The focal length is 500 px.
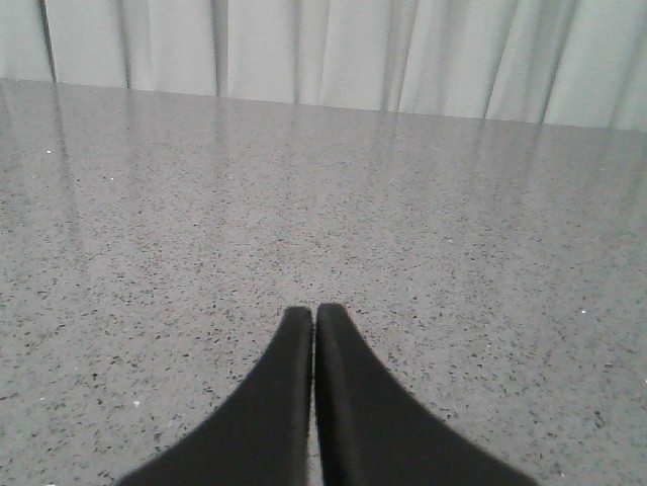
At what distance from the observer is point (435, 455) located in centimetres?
6.3

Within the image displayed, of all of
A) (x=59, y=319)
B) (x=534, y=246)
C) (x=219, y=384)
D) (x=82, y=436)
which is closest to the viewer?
(x=82, y=436)

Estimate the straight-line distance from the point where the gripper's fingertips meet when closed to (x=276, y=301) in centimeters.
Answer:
17.3

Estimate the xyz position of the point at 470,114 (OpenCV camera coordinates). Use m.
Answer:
(0.235, -0.156, 0.738)

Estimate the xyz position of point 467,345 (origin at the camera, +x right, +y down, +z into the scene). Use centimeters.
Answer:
(8.4, 6.7, 27.0)

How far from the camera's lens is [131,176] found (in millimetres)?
444

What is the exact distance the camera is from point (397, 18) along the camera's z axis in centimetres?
69.2

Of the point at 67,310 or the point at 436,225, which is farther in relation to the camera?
the point at 436,225

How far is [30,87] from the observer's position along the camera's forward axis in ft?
2.269

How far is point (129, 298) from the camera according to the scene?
0.932 feet

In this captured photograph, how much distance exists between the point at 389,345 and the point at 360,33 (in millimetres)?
537

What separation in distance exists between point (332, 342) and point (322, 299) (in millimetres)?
201

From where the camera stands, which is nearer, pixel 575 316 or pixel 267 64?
pixel 575 316

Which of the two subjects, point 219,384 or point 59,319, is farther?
point 59,319

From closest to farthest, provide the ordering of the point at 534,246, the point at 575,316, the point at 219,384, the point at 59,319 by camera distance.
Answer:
the point at 219,384, the point at 59,319, the point at 575,316, the point at 534,246

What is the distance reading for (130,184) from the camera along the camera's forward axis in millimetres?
427

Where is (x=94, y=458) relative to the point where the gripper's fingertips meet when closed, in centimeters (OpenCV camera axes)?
(-8.3, 6.1, 7.4)

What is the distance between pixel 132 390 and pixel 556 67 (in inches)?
27.88

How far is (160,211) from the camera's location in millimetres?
386

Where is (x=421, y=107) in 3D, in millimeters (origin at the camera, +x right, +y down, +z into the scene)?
(161, -166, 734)

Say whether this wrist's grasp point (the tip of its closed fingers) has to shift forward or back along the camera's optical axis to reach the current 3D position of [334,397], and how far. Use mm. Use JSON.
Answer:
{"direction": "back", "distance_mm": 34}

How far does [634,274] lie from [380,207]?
0.620 ft

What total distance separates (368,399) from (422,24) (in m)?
0.685

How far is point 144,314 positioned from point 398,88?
1.843 feet

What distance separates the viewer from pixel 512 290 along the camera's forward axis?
324mm

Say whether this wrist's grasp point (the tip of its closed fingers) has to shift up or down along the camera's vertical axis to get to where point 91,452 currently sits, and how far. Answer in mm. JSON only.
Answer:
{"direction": "down", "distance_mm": 60}

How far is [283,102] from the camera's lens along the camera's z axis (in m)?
0.730
